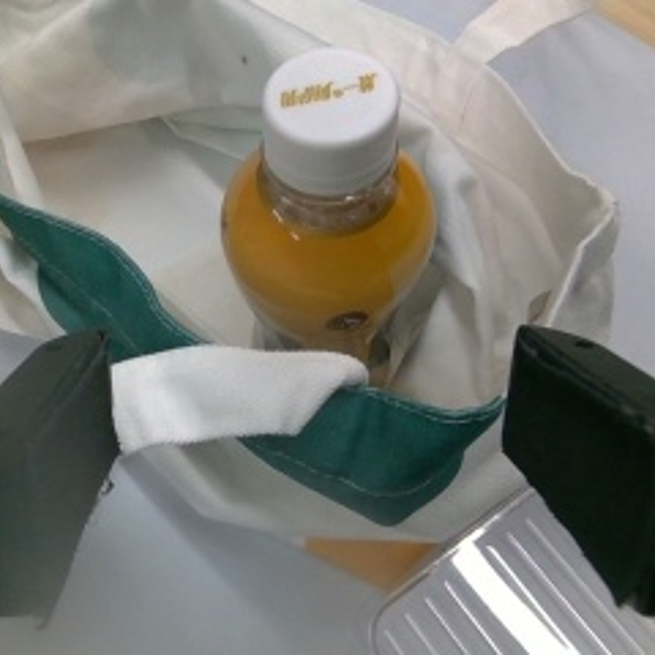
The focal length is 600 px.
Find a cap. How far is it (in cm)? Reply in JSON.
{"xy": [331, 88], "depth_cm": 12.4}
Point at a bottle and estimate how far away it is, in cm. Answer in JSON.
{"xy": [326, 211], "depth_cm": 13.8}
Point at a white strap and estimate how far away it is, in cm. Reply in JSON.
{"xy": [484, 34], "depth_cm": 24.4}
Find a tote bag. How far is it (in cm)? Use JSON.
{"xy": [80, 126], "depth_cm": 29.2}
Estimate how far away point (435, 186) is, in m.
0.204
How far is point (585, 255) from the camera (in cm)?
16.2
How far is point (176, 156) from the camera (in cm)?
33.0
